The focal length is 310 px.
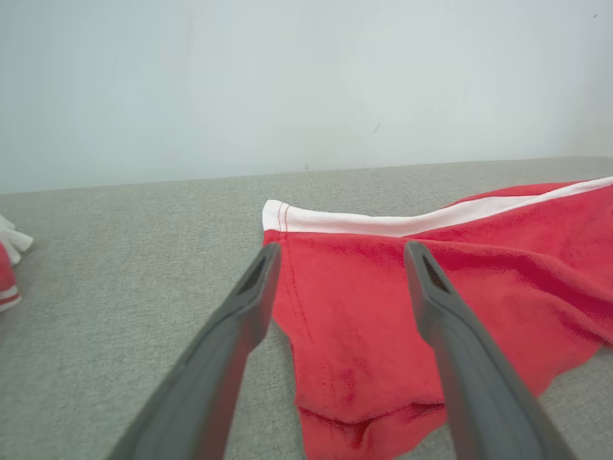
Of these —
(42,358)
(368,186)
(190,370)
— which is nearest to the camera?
(190,370)

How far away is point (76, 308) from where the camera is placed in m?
0.186

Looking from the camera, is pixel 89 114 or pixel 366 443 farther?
pixel 89 114

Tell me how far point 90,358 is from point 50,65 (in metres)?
0.385

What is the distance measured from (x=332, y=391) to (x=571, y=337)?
0.141 m

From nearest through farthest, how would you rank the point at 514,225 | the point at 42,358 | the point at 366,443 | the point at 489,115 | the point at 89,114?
1. the point at 366,443
2. the point at 42,358
3. the point at 514,225
4. the point at 89,114
5. the point at 489,115

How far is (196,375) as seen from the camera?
6.5 cm

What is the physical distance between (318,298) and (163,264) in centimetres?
11.1

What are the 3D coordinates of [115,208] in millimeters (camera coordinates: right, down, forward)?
(-165, -18, 284)

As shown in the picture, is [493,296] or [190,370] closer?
[190,370]

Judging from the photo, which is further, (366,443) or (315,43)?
(315,43)

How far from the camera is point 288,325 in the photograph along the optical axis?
0.162 m

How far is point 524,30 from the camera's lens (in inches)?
18.13

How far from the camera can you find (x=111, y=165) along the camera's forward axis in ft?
1.481

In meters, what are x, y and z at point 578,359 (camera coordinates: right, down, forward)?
(0.152, 0.072, 0.151)

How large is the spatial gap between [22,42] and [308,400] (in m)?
0.482

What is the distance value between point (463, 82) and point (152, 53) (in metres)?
0.450

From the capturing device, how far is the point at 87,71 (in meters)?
0.389

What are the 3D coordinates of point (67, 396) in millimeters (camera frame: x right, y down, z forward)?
(-110, 76, 145)

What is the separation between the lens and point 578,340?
155 mm

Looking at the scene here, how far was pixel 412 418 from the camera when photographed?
0.397 ft

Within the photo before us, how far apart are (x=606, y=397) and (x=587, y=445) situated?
0.116 feet

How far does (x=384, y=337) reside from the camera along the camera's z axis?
0.153m
